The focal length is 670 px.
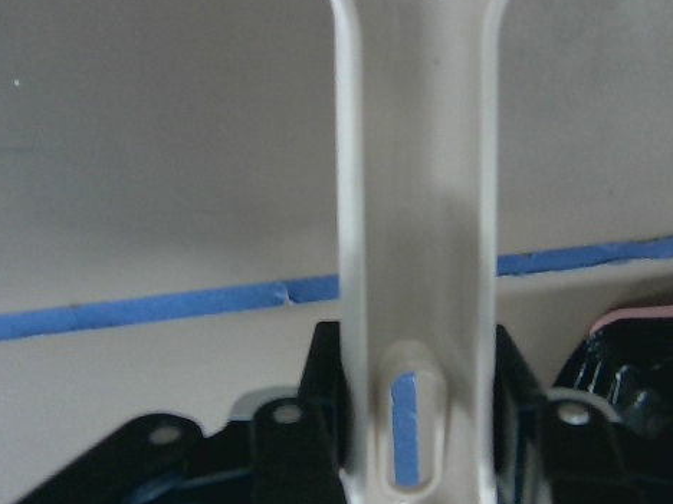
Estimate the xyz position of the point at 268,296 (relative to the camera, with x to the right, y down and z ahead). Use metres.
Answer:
(-0.022, 0.014, 0.216)

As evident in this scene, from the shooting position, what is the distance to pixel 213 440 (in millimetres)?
110

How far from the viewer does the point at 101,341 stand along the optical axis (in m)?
0.215

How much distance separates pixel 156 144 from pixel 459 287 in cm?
10.4

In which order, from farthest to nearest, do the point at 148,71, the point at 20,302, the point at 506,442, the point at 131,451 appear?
the point at 20,302 → the point at 148,71 → the point at 506,442 → the point at 131,451

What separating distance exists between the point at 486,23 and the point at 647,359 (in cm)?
13.2

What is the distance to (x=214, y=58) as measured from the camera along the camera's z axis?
0.188 metres

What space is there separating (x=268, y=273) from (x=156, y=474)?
11.8 cm

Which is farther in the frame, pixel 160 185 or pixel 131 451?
pixel 160 185

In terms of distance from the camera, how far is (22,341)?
21.2cm

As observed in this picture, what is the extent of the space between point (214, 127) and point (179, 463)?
116mm

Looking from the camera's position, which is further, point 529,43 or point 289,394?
point 529,43

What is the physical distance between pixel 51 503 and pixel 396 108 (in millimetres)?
94

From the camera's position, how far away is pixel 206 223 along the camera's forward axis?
8.09 inches

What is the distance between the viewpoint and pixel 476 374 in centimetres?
13.6

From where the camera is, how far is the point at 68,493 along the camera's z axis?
9.4 cm

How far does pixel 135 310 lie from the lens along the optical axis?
0.697 feet

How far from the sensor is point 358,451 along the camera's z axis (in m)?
0.140

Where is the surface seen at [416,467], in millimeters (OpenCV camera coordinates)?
(17, 46, 145)

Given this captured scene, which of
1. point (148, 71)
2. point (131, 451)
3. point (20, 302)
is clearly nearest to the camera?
point (131, 451)

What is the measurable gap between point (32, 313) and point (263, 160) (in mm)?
86

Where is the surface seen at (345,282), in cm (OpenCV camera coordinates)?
(0.2, 0.6, 13.9)
